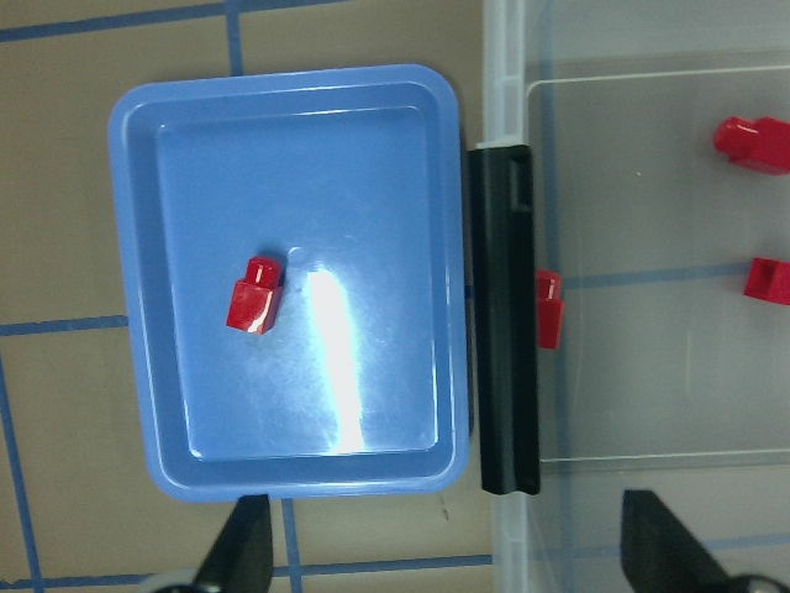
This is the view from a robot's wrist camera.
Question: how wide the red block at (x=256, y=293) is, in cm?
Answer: about 3.5 centimeters

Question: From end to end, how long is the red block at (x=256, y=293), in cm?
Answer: about 5.9 centimeters

